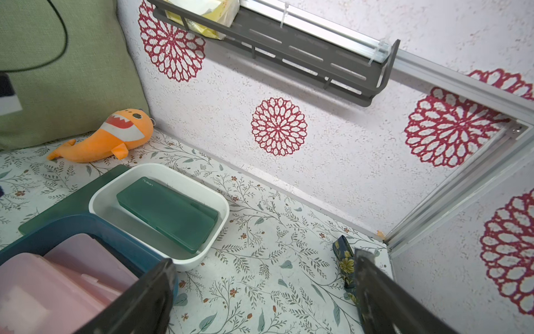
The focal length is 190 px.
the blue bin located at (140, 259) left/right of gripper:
left
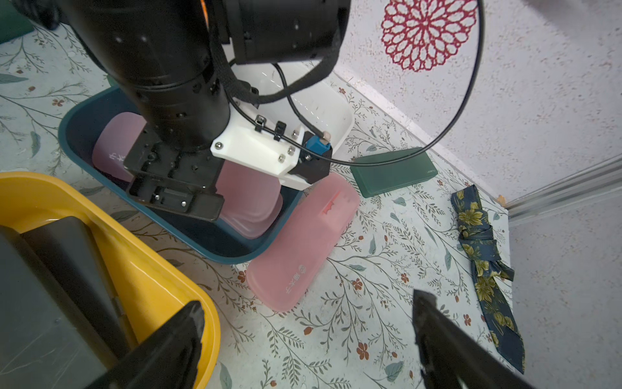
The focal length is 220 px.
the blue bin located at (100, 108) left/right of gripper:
left
